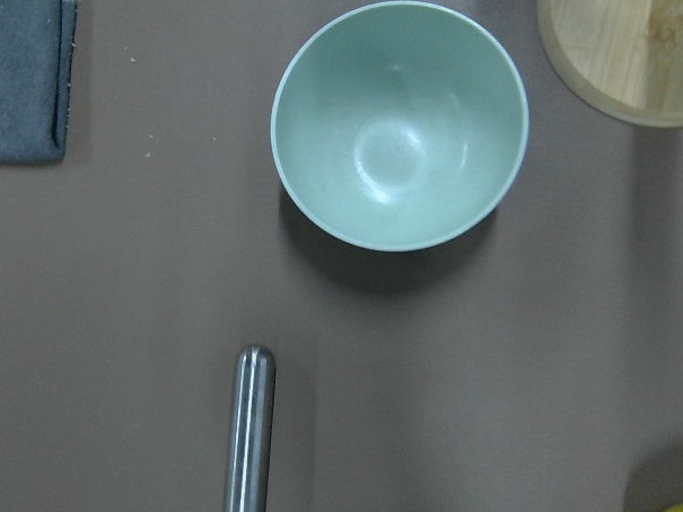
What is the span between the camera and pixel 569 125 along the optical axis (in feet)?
1.048

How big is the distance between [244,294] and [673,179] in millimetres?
269

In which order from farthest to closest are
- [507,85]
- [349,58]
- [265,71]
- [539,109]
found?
[265,71] → [539,109] → [349,58] → [507,85]

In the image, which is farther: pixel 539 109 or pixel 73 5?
pixel 73 5

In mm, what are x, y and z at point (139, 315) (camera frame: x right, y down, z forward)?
(-133, 39, 342)

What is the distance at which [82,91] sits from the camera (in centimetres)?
35.8

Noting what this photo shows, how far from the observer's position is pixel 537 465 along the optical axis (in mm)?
308

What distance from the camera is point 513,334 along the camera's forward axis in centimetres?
31.5

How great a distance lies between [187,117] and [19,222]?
0.454 ft

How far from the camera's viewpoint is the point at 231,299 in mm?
336

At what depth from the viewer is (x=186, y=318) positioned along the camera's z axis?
338 mm

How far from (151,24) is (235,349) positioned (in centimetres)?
22.8

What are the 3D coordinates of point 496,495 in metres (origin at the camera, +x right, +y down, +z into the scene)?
(0.091, 0.142, 0.309)

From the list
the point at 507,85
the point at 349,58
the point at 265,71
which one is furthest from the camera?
the point at 265,71

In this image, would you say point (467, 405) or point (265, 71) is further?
point (265, 71)

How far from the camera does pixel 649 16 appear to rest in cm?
30.7

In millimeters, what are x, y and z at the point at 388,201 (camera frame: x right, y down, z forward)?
(29, -34, 321)

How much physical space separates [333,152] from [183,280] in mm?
128

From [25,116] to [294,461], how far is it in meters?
0.290

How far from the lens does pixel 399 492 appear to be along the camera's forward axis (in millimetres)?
316

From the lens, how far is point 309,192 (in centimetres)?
29.3

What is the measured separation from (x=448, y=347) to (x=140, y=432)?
20.5cm

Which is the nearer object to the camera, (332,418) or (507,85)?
(507,85)
